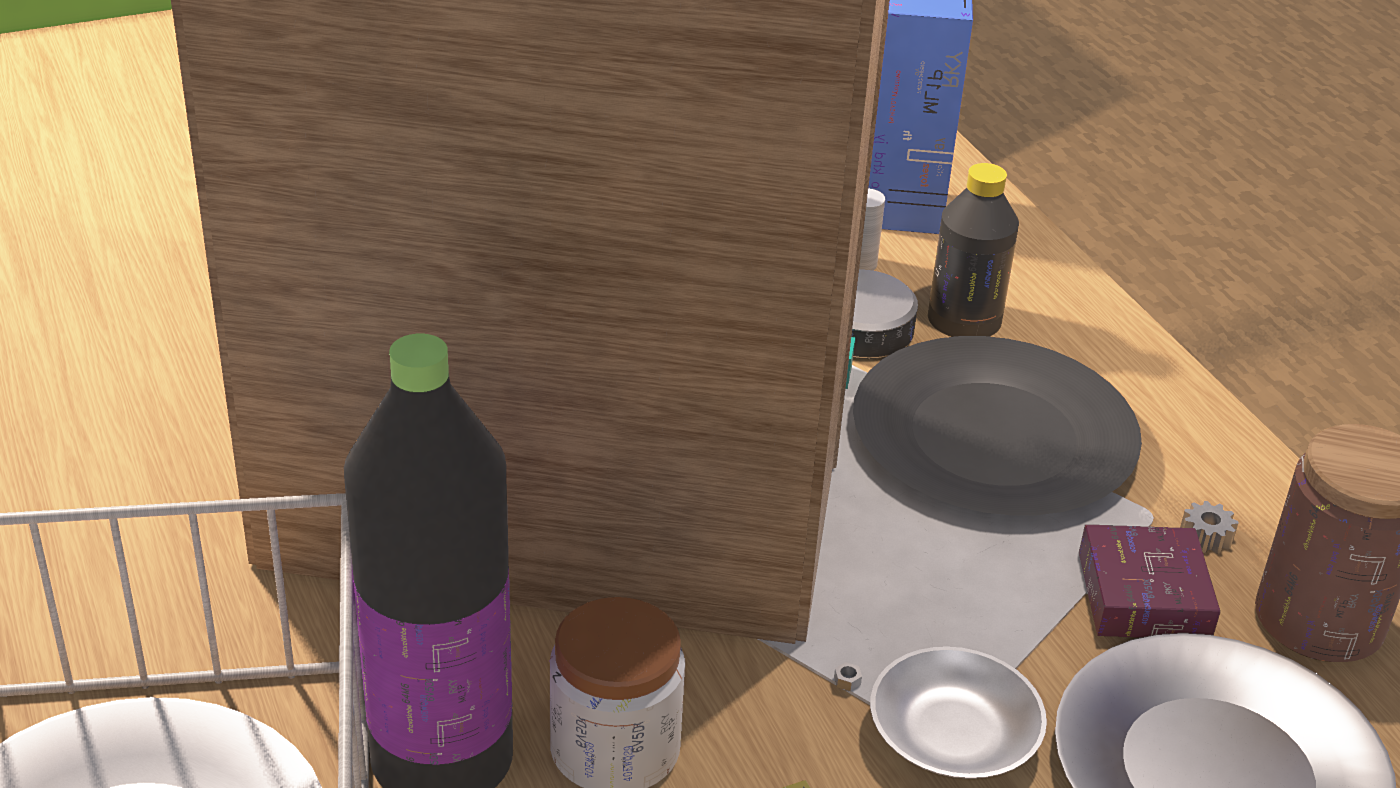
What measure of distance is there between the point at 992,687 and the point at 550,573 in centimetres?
29.9

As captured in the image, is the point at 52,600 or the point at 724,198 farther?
the point at 52,600

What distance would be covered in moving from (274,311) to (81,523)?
11.06 inches

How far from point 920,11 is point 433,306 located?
1.963 ft

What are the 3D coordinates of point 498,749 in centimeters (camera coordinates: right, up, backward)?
(-12.1, -21.4, -114.2)

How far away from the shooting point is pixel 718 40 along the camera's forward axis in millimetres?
1003

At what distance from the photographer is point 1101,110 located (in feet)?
11.719

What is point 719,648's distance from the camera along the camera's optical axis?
1.260m

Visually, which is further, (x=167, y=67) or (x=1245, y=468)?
(x=167, y=67)

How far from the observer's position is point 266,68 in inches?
41.57

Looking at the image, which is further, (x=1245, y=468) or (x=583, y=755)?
(x=1245, y=468)

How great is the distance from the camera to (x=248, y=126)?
1081 mm

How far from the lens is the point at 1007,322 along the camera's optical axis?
5.160ft

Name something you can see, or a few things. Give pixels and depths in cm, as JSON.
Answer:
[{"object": "nut", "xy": [849, 671], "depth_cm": 123.9}, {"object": "gear", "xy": [1211, 526], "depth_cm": 135.3}]

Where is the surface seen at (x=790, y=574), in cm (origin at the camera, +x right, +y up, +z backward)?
(5.8, -11.7, -122.5)

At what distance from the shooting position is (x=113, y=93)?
1.809m

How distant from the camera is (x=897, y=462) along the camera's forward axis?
1396 millimetres

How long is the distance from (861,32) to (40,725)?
0.641 meters
